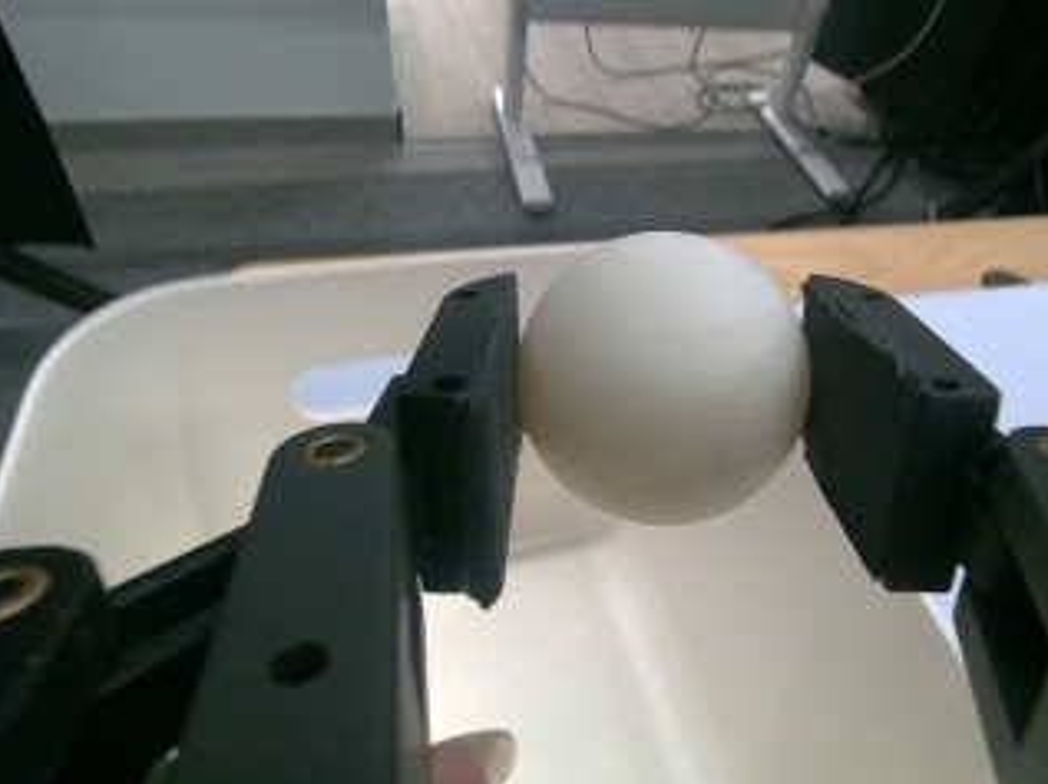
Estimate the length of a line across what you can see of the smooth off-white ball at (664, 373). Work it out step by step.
Actual span ≈ 4.5 cm
Endpoints: (664, 233), (664, 524)
Span in pixels = 524 - 233 = 291 px
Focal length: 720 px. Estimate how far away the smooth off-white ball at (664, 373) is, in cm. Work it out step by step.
Depth = focal length · actual span / span in pixels = 720 · 4.5 / 291 = 11.1 cm
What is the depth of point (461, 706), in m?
0.266
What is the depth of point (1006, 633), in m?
0.076
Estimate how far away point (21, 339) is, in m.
1.258
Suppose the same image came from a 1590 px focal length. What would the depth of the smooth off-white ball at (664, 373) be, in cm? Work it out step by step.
Depth = focal length · actual span / span in pixels = 1590 · 4.5 / 291 = 24.6 cm
